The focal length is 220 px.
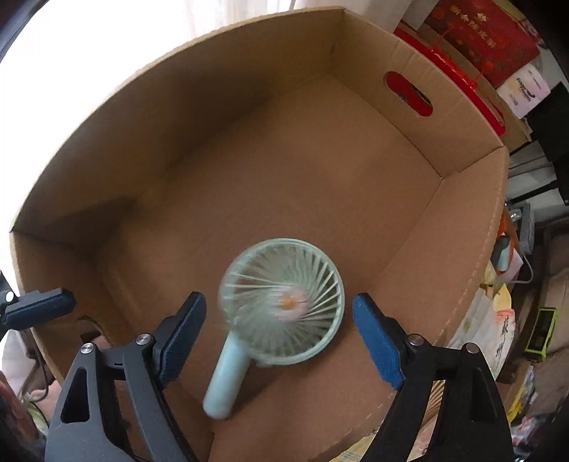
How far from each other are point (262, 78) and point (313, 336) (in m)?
0.233

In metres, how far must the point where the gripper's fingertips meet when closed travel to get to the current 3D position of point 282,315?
0.014

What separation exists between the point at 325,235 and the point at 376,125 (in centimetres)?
15.4

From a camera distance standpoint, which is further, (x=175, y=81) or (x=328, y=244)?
(x=328, y=244)

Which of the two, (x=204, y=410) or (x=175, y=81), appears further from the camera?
(x=204, y=410)

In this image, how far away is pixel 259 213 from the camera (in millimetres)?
187

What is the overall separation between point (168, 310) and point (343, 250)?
0.164 meters

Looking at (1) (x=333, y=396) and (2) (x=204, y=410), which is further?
(2) (x=204, y=410)

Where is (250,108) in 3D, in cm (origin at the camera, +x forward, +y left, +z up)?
(20.5, 3.0, 13.6)

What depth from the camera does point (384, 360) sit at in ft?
0.221

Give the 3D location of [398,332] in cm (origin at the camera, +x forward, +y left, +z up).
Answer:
(7.3, -4.8, -3.9)

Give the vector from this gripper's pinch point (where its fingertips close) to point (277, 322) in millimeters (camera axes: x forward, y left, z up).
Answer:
(2, 2, -18)

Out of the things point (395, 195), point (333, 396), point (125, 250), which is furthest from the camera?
point (395, 195)

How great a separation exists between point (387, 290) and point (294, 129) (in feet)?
0.573

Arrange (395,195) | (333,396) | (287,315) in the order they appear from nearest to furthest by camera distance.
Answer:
(333,396) < (287,315) < (395,195)

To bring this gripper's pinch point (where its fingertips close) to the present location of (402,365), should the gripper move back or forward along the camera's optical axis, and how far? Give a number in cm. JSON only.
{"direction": "back", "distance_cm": 7.3}

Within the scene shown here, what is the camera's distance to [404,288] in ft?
0.438

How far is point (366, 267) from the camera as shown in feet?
0.615

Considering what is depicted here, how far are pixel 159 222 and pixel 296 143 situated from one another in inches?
5.97

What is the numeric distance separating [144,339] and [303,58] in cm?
27.9

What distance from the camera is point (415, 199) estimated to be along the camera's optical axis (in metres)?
0.206

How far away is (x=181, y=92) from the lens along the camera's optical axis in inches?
5.09

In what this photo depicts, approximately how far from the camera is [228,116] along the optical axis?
192 mm

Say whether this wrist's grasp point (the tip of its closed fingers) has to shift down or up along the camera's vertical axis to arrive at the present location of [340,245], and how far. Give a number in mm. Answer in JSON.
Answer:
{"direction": "up", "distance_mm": 28}

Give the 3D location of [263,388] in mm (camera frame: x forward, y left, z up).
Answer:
(156, 13, -133)

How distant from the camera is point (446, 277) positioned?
0.100 m

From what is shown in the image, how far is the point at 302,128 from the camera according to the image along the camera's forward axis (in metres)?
0.207
